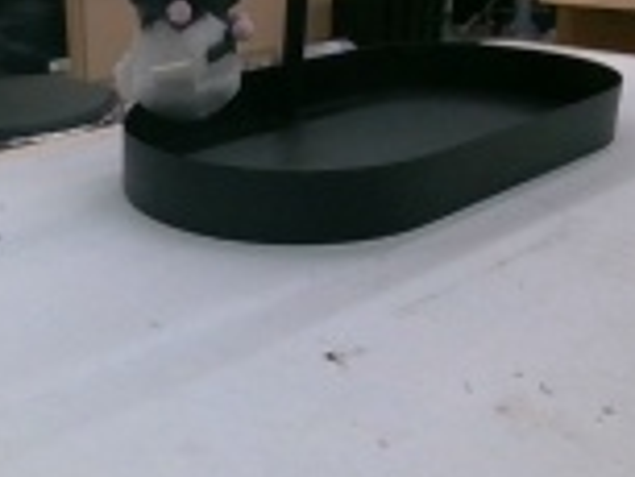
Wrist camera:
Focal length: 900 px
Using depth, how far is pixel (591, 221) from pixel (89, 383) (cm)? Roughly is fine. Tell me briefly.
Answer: The direct distance between pixel (591, 221) and pixel (89, 383) works out to 22 centimetres.
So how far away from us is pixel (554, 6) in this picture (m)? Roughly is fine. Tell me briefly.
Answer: From the lens, pixel (554, 6) is about 2.30 metres away.
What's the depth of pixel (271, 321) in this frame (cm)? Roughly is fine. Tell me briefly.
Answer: Pixel (271, 321) lies at roughly 28 centimetres from the camera.
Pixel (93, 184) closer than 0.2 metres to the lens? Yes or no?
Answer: no
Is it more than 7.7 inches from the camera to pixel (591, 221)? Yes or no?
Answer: yes
